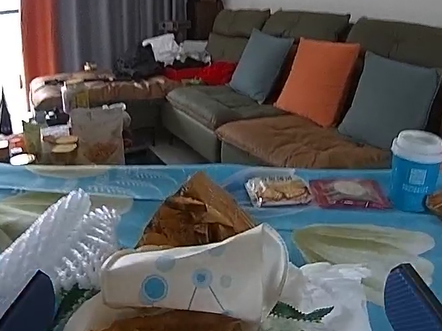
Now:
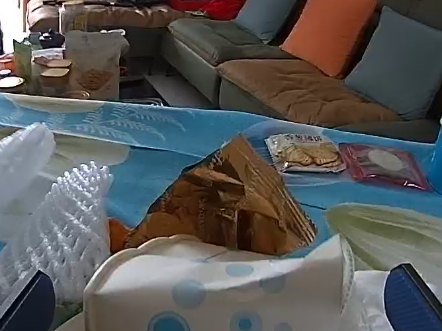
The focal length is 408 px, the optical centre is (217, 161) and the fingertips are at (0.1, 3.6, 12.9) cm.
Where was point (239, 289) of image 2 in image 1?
[196, 255]
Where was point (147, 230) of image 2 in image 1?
[143, 244]
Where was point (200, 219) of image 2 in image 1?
[182, 236]
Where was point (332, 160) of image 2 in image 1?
[300, 193]
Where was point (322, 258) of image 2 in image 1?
[248, 233]
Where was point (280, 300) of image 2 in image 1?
[222, 260]
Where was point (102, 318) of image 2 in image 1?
[112, 288]
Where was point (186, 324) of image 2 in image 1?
[164, 281]
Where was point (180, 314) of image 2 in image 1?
[160, 275]
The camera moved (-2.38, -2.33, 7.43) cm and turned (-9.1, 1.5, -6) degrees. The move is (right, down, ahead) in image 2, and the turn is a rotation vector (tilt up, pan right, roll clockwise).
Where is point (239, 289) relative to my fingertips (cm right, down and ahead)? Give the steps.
Same point in image 1: (196, 255)
Lens distortion: small
Corrected for the turn = (196, 255) rotated by (9.1, -1.5, 6) degrees = (180, 186)
Shift in y = 186 - 289 = -103 px
Pixels from centre = 186 - 161 = 25 px
Depth = (focal length × move down - pixels from centre × move ahead) / shift = (408 × (-2.33) - 25 × 7.43) / (-103) = (-950.64 - 185.75) / (-103) = -1136.39 / (-103) = 11.0 cm
Right of the camera = (x - centre x) × depth / focal length = (239 - 217) × 11.0 / 408 = 0.6 cm
Down from the camera = (y - centre y) × depth / focal length = (289 - 161) × 11.0 / 408 = 3.5 cm
From the fingertips = (right, down, depth) - fingertips = (0.6, 3.5, 11.0) - (0.1, 3.6, 12.9) = (0.5, -0.1, -1.9) cm
Would the fingertips close on that exact spot? yes
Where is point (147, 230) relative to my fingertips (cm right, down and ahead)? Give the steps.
Same point in image 1: (143, 244)
Lens distortion: small
Corrected for the turn = (143, 244) rotated by (9.1, -1.5, 6) degrees = (129, 170)
Shift in y = 170 - 230 = -60 px
Pixels from centre = 170 - 161 = 9 px
Depth = (focal length × move down - pixels from centre × move ahead) / shift = (408 × (-2.33) - 9 × 7.43) / (-60) = (-950.64 - 66.87) / (-60) = -1017.51 / (-60) = 17.0 cm
Right of the camera = (x - centre x) × depth / focal length = (147 - 217) × 17.0 / 408 = -2.9 cm
Down from the camera = (y - centre y) × depth / focal length = (230 - 161) × 17.0 / 408 = 2.9 cm
From the fingertips = (right, down, depth) - fingertips = (-2.9, 2.9, 17.0) - (0.1, 3.6, 12.9) = (-3.0, -0.7, 4.1) cm
Would the fingertips close on that exact spot? no
